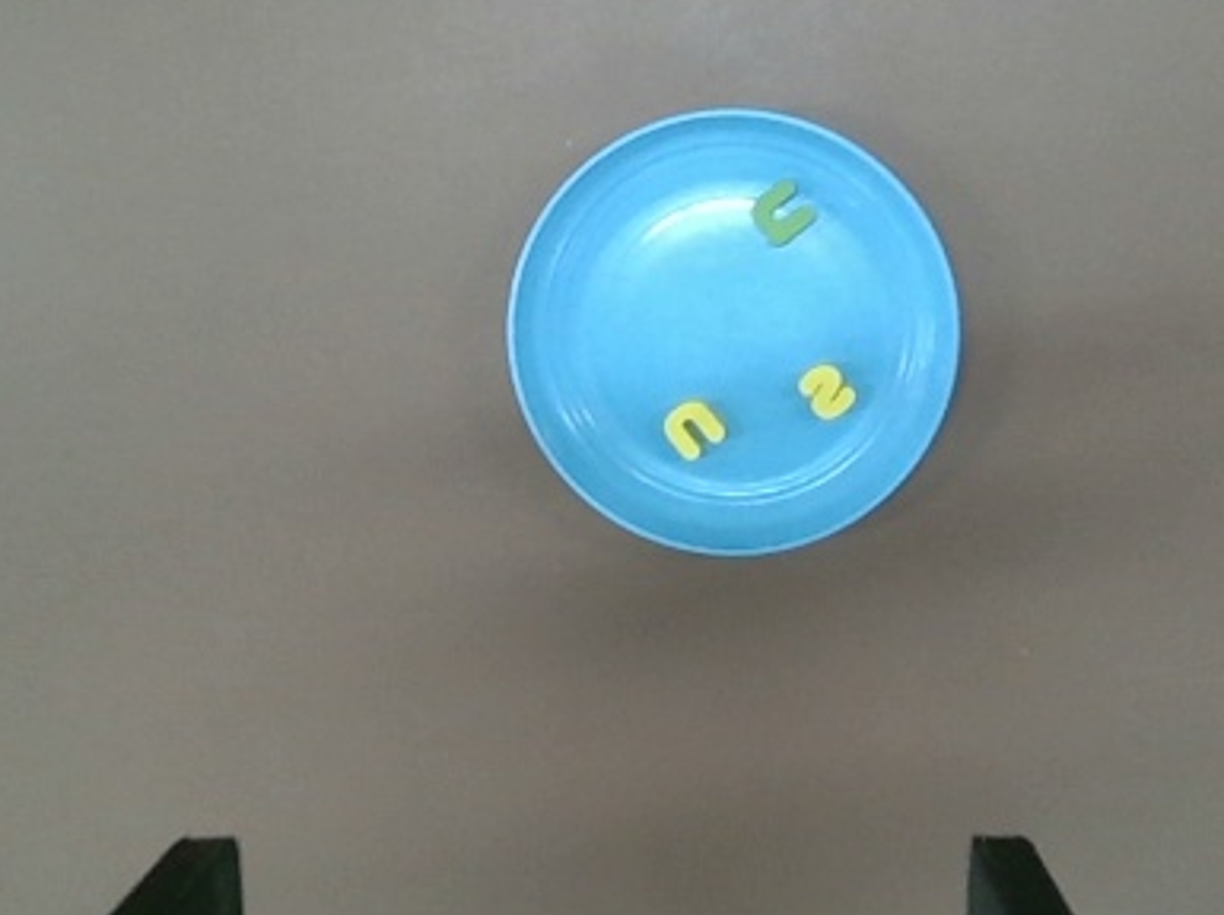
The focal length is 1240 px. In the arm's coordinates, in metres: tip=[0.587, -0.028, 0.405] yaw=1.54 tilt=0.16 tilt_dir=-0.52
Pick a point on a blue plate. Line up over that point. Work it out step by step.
Blue plate: pixel (615, 319)
Where the gripper would land: (730, 334)
Error right in the image ≈ -0.052 m
Error up in the image ≈ 0.007 m
Image right, in the arm's axes = (cos(yaw), sin(yaw)) = (cos(1.54), sin(1.54)) = (0.031, 1.000)
Image up, in the arm's axes = (-sin(yaw), cos(yaw)) = (-1.000, 0.031)
Move = error right × image right + error up × image up = -0.052 × (0.031, 1.000) + 0.007 × (-1.000, 0.031) = (-0.009, -0.052) m
New position = tip + move = (0.587, -0.028) + (-0.009, -0.052) = (0.578, -0.080) m
Distance to move = √((-0.009)² + (-0.052)²) = 0.053 m
Lined up to begin with (within 0.02 m)? 0.053 ≥ 0.02, so no
